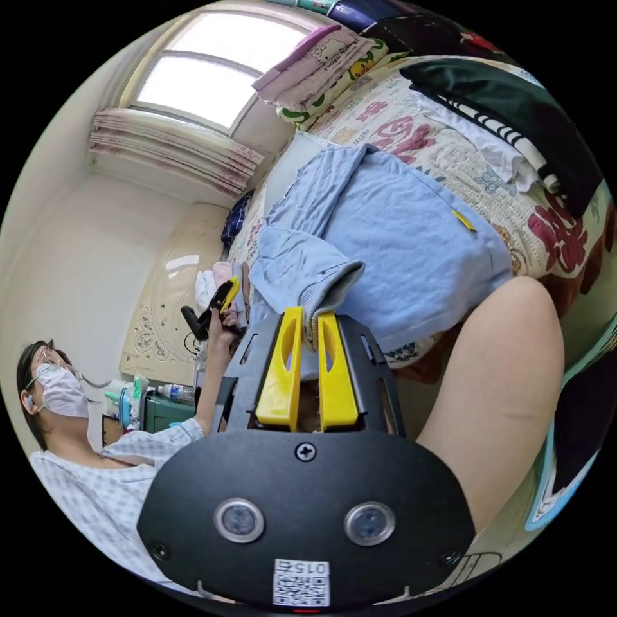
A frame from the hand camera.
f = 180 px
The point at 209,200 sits 2095 mm from the camera.
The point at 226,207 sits 2268 mm from the camera.
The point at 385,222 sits 286 mm from the camera.
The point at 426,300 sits 215 mm from the camera.
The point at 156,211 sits 1665 mm from the camera.
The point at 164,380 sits 1137 mm from the camera.
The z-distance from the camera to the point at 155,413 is 800 mm.
